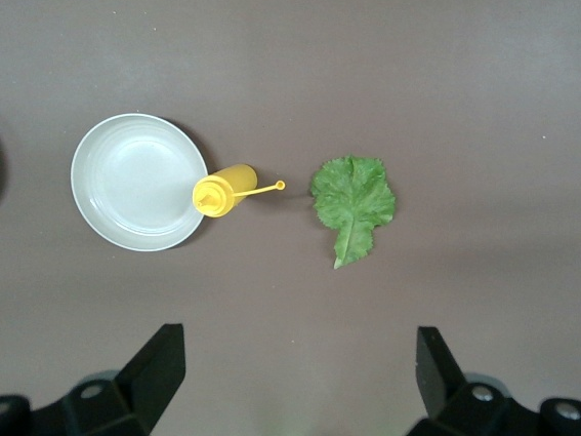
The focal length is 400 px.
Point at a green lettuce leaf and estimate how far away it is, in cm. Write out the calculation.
Position in the image: (354, 197)
Endpoints: (339, 158), (370, 249)
Size in pixels = √((370 − 339)² + (249 − 158)²) = 96 px
True size ≈ 14.2 cm
Distance from the camera = focal length × true size ÷ size in pixels = 400 × 14.2 ÷ 96 = 59.2 cm
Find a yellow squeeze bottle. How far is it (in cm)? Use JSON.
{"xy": [223, 189], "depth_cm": 43.0}
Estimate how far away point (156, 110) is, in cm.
56.6
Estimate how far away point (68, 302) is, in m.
0.621
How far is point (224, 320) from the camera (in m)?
0.624
